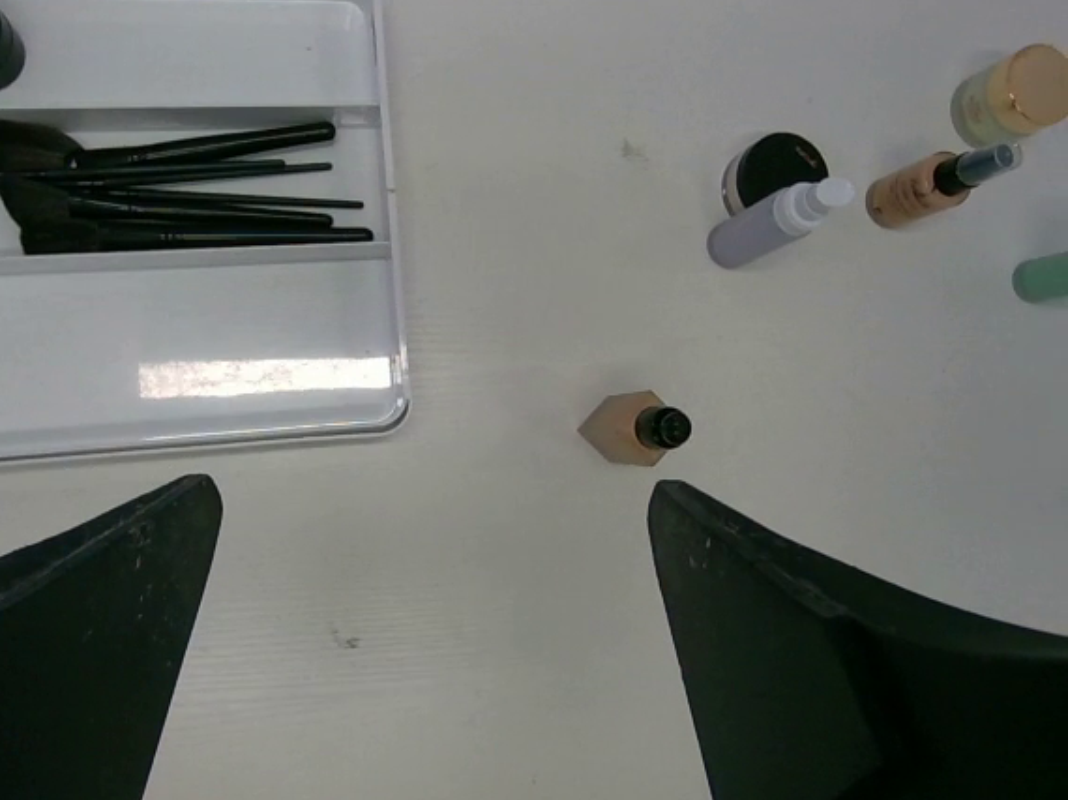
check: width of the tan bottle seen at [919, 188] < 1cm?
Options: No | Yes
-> No
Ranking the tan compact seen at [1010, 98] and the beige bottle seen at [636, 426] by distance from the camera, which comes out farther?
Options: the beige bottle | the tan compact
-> the tan compact
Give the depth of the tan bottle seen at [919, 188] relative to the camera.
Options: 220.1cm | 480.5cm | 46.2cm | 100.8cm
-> 46.2cm
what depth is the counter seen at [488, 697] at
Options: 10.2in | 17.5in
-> 17.5in
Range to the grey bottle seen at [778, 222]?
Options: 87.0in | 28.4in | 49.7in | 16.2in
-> 16.2in
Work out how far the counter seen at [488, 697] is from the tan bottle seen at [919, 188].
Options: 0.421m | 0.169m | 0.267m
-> 0.421m
